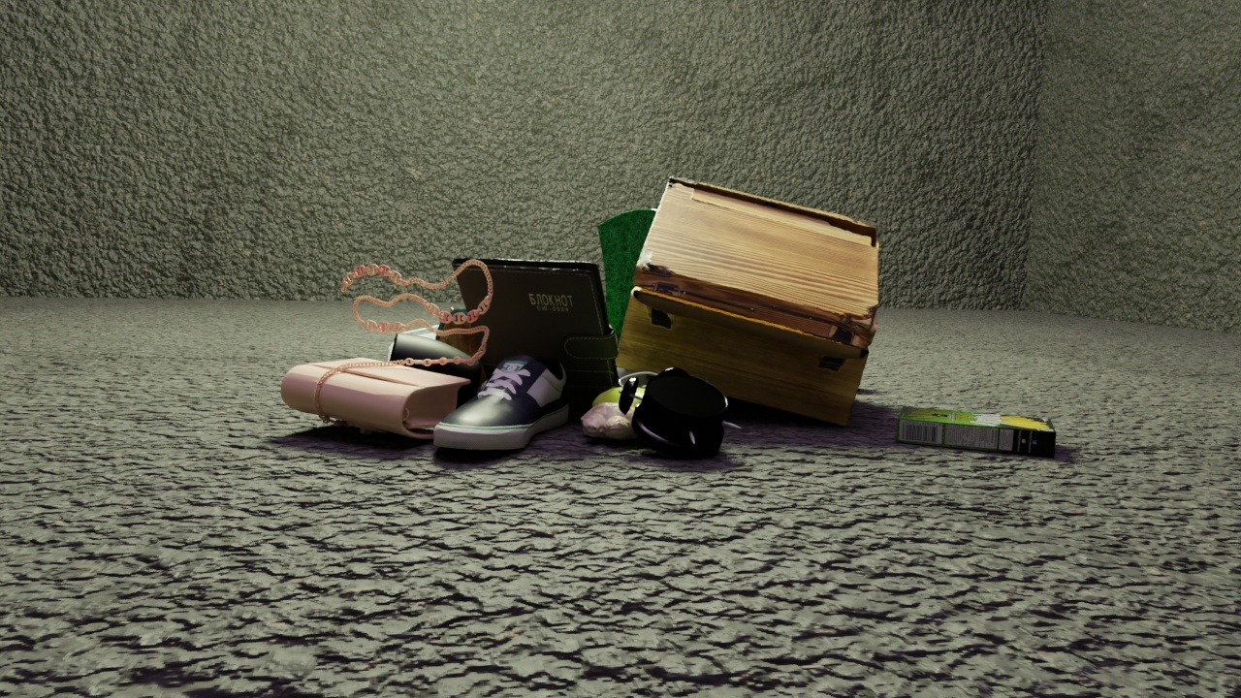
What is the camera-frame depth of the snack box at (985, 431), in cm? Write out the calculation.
Edges: (896, 423), (1055, 438)
Real size across the line of sight ≈ 16.6 cm
Size in pixels = √((1055 - 896)² + (438 - 423)²) = 160 px
Focal length ≈ 890 px
Distance = focal length × real size / size in pixels = 890 × 16.6 / 160 = 92.3 cm
